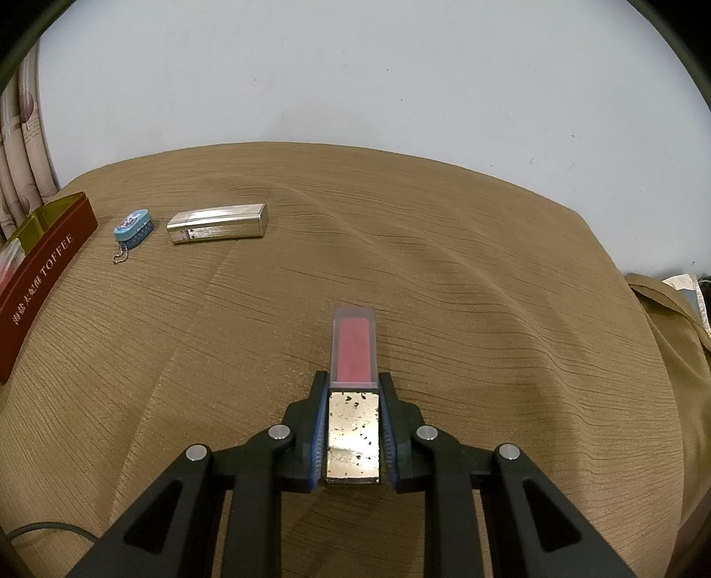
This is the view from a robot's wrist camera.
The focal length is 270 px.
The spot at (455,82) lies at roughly 277 millimetres from the camera.
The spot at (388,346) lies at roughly 145 millimetres from the camera.
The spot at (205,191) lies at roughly 246 millimetres from the camera.
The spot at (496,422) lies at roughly 120 millimetres from the camera.
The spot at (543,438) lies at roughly 112 millimetres from the camera.
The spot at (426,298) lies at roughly 170 millimetres from the camera.
